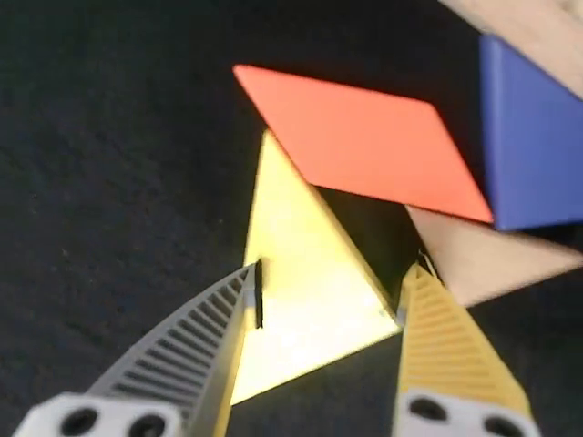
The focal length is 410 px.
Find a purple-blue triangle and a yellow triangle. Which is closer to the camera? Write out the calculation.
Purple-blue triangle: at (533, 116), depth ~ 9.5 cm
Yellow triangle: at (324, 311), depth ~ 12.1 cm
Comparison: 9.5 < 12.1
Closer to the camera: purple-blue triangle
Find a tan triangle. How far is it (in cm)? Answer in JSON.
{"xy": [483, 263], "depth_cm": 11.0}
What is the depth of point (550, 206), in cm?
10.2
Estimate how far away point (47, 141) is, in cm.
11.9
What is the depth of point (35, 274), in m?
0.14
